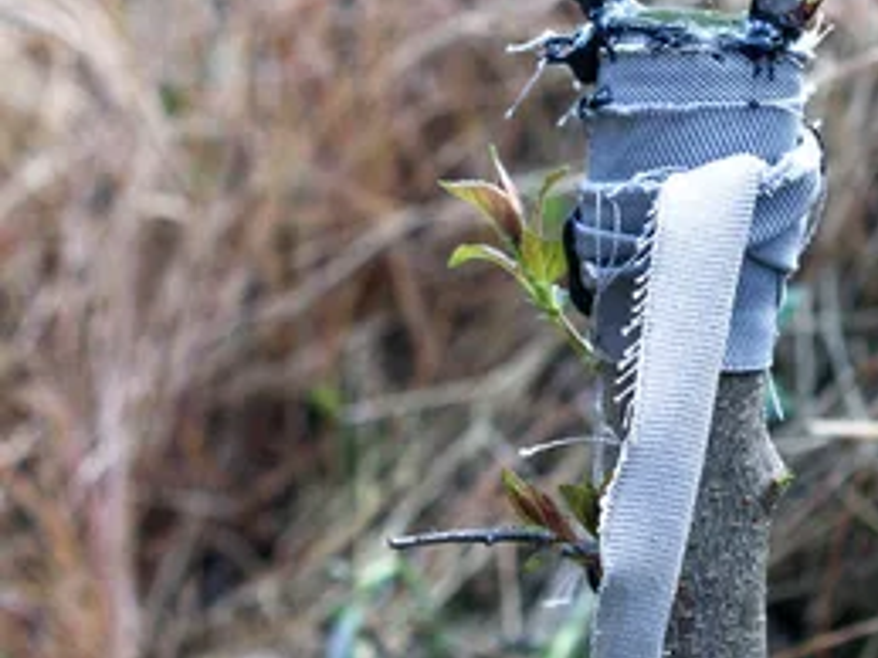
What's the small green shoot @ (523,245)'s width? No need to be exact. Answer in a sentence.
Width-wise, the small green shoot @ (523,245) comes in at 0.02m.
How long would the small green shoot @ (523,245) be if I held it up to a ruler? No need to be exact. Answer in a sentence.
Lengthwise, the small green shoot @ (523,245) comes in at around 0.04m.
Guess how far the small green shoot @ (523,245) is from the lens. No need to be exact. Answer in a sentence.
The distance between the lens and the small green shoot @ (523,245) is 0.55m.
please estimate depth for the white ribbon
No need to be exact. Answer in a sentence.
Seen from the camera, the white ribbon lies at a depth of 0.51m.
